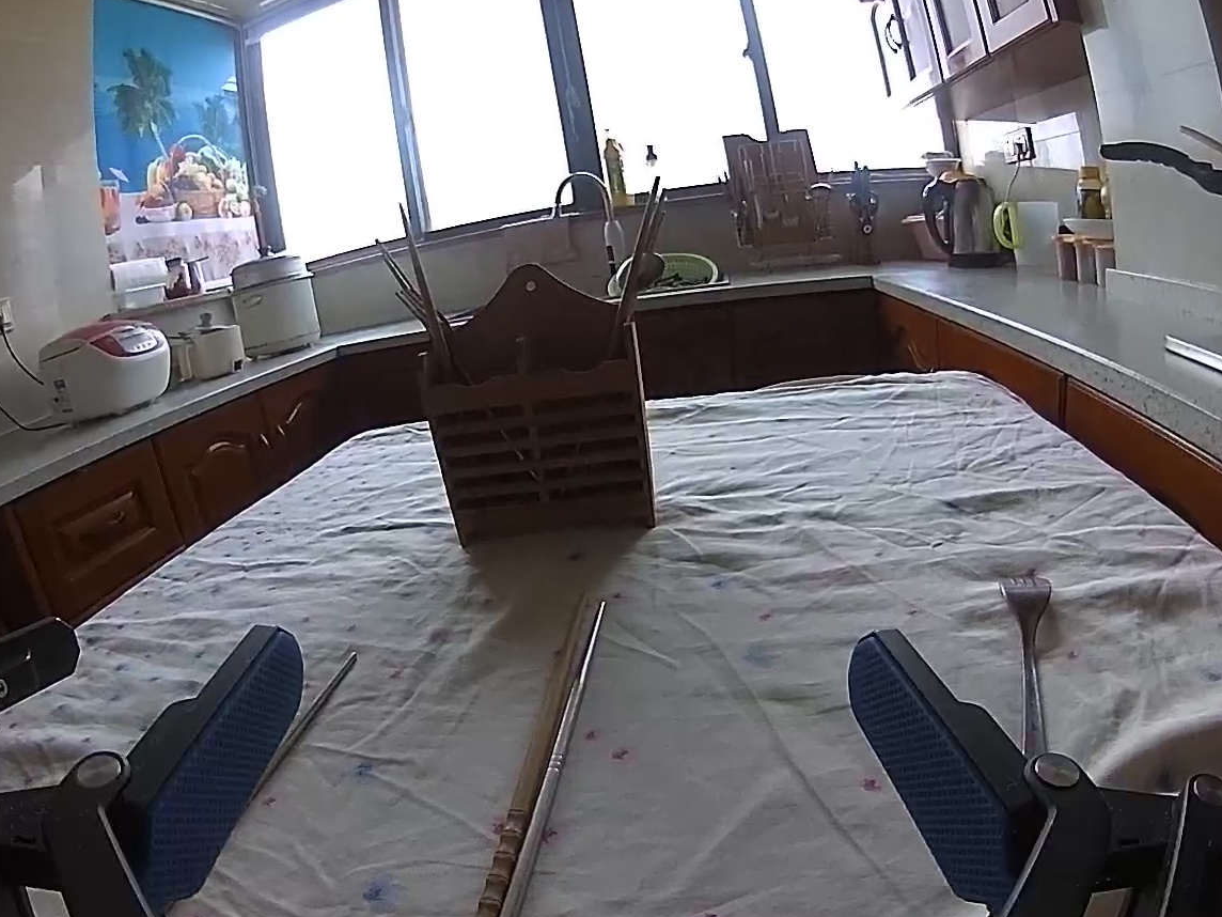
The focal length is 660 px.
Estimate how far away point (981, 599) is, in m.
0.282
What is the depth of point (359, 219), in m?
2.441
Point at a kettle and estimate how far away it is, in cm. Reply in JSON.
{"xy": [965, 221], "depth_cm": 134.4}
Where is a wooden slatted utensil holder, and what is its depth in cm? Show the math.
Position in the image: (542, 433)
Opposite edges: (519, 268), (547, 529)
Apparent span = sqrt((547 - 519)^2 + (529 - 268)^2) = 262 px
Physical span: about 19.2 cm
Depth = focal length * physical span / apparent span = 660 * 19.2 / 262 = 48.4 cm
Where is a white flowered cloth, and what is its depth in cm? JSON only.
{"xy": [823, 562], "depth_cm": 35.6}
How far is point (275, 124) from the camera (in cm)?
237.8
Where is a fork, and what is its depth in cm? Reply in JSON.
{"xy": [1030, 657], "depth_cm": 22.7}
